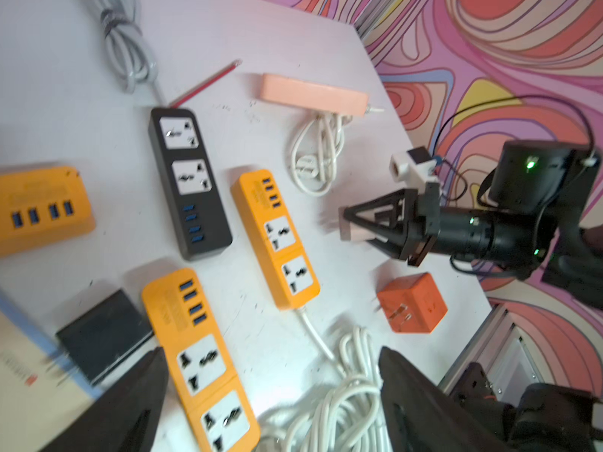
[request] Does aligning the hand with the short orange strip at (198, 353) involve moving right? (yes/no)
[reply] no
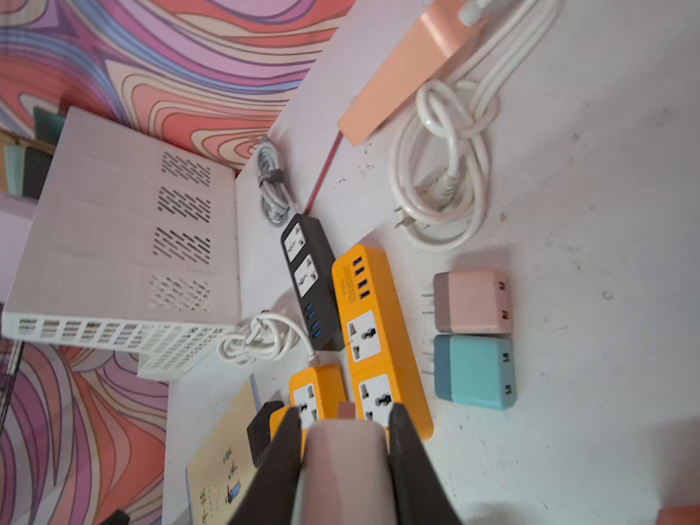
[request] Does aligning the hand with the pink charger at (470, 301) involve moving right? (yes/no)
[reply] yes
